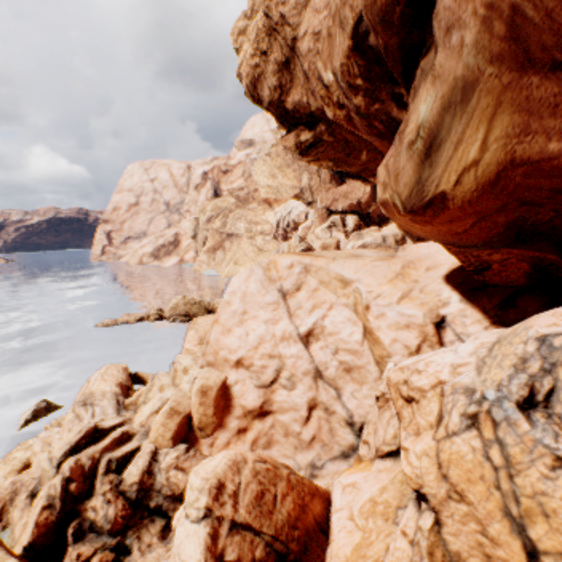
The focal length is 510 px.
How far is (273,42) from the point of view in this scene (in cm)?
4618

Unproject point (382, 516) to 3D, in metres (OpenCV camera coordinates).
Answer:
(2.70, 6.24, 12.81)

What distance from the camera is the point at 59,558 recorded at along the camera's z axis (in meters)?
16.8

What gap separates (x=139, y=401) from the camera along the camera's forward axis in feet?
68.1

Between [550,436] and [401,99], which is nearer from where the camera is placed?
[550,436]

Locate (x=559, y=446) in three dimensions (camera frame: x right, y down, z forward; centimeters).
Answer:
(505, 300, 868)

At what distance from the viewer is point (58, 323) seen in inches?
2494

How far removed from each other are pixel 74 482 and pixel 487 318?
564 inches

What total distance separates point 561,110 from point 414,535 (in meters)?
9.33

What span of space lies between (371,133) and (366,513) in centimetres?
1082

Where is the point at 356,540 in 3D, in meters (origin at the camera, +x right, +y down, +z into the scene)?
(2.01, 6.83, 12.73)

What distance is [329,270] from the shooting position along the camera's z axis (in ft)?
56.7

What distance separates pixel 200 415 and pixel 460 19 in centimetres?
1435

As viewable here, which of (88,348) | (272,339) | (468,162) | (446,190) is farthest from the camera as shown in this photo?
(88,348)

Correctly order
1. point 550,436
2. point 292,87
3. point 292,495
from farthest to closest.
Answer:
point 292,87 → point 292,495 → point 550,436

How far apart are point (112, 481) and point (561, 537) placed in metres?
14.2

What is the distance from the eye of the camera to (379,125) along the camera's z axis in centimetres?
1474

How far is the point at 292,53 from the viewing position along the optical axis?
148 ft

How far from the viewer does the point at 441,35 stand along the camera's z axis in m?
9.28

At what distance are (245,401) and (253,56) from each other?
126ft

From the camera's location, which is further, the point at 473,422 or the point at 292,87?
the point at 292,87

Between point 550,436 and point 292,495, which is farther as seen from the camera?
point 292,495

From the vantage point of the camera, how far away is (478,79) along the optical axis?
9.00m
